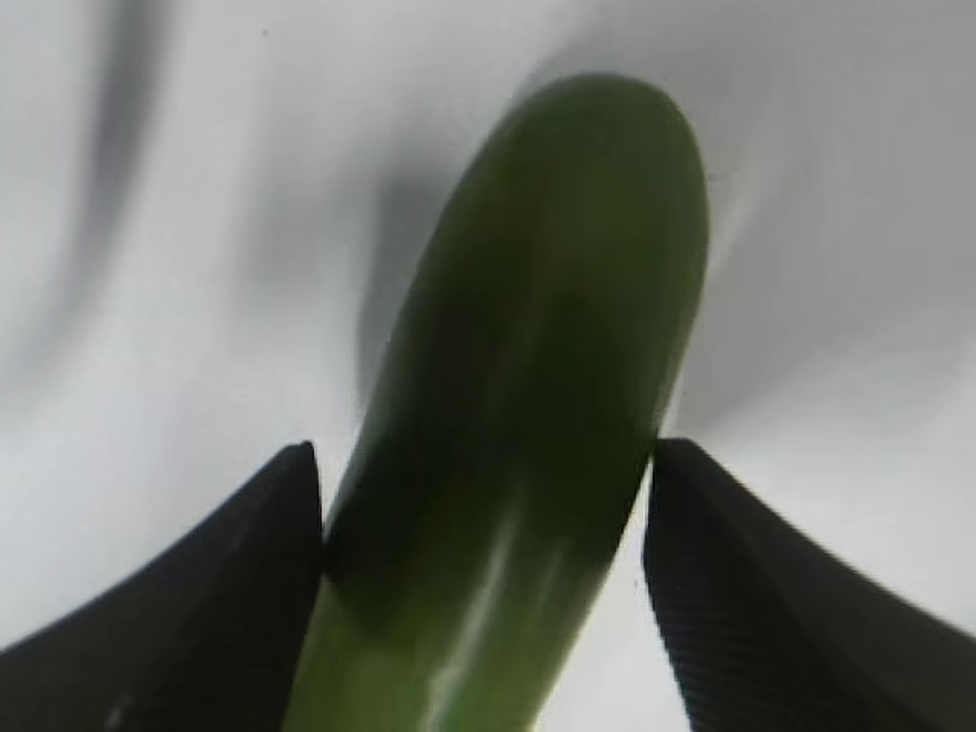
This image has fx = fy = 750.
Which way, up or down in its own camera frame, should the end effector shift to point directly at the cucumber at (534,382)?
(A) up
(B) down
A
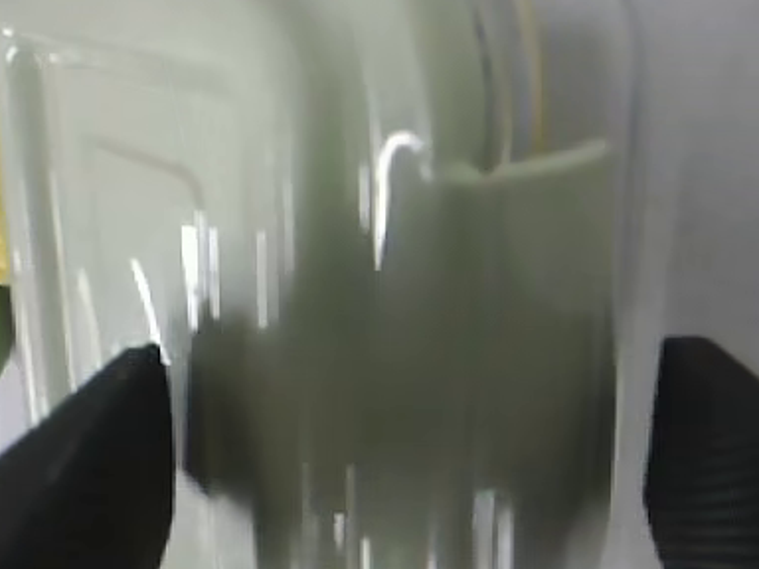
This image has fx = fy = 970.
Which way, up or down in its own camera frame, should the end effector shift to point directly at the lunch box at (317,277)?
(A) up
(B) down
A
